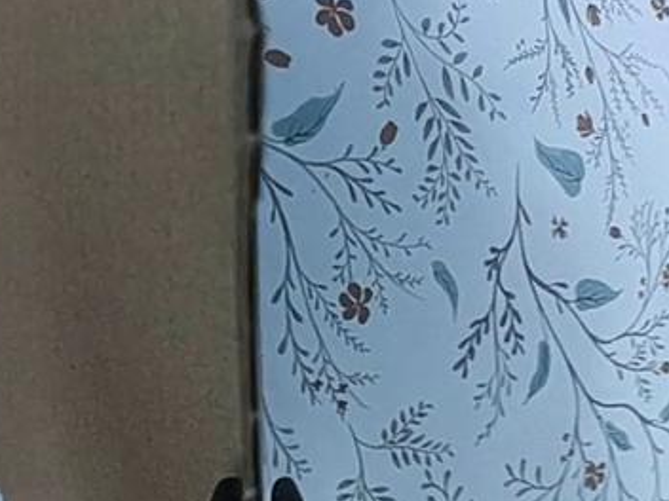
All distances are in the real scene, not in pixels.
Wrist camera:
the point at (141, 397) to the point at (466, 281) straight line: 16.5cm
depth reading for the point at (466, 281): 25.2cm
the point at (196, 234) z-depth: 9.8cm
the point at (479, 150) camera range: 25.3cm
